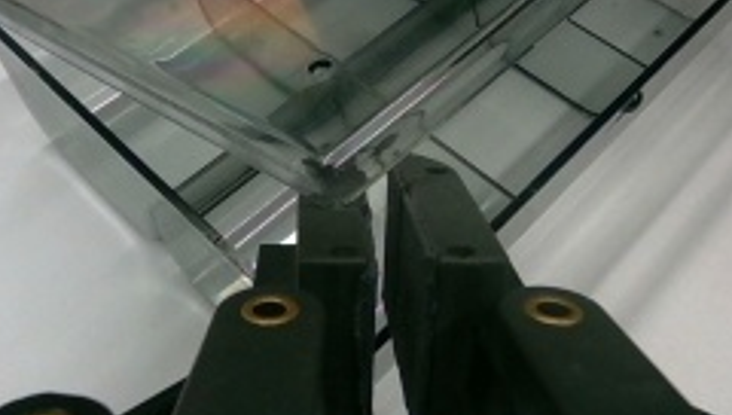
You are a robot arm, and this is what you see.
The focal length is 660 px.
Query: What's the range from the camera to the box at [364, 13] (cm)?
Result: 21.9cm.
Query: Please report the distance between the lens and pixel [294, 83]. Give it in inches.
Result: Depth: 7.8in.
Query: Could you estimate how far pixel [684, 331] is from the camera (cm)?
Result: 16.9cm or so.
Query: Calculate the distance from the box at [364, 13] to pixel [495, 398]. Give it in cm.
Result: Looks like 16.5cm.
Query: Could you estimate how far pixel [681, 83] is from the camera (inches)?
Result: Maybe 8.5in.
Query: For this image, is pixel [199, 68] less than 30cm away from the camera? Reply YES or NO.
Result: YES
